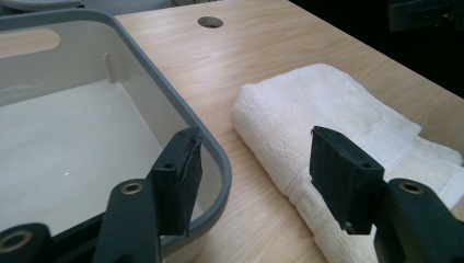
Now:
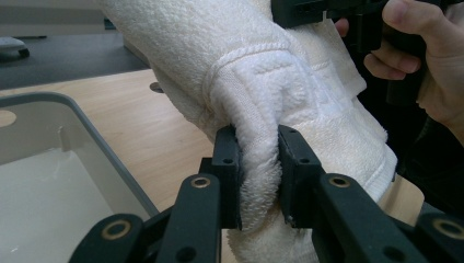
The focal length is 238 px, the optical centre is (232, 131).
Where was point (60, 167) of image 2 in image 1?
[108, 97]
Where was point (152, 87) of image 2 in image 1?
[201, 22]
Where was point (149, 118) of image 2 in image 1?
[198, 53]
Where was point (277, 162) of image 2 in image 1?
moved
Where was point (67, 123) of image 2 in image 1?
[111, 48]
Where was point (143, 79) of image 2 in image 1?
[192, 13]
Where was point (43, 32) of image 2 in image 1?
out of view
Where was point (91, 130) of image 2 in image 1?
[134, 48]
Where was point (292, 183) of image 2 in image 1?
on the gripper
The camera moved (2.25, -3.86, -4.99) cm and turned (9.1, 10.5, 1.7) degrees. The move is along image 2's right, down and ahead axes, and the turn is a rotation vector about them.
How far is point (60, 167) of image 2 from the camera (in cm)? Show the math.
Same point in image 1: (108, 97)
Lens distortion: small
With the camera's turn undone = (108, 97) rotated by (-9.1, -10.5, -1.7) degrees = (47, 138)
Disparity in y = 138 − 167 = -29 px
Pixels from centre = 138 − 131 = 7 px
Depth = (focal length × move down − pixels from centre × move ahead) ÷ disparity = (238 × (-3.86) − 7 × (-4.99)) ÷ (-29) = (-918.68 − (-34.93)) ÷ (-29) = -883.75 ÷ (-29) = 30.5 cm
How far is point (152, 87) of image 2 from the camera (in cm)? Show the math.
Same point in image 1: (201, 22)
Lens distortion: small
With the camera's turn undone = (201, 22) rotated by (-9.1, -10.5, -1.7) degrees = (155, 63)
Disparity in y = 63 − 87 = -24 px
Pixels from centre = 63 − 131 = -68 px
Depth = (focal length × move down − pixels from centre × move ahead) ÷ disparity = (238 × (-3.86) − (-68) × (-4.99)) ÷ (-24) = (-918.68 − 339.32) ÷ (-24) = -1258 ÷ (-24) = 52.4 cm
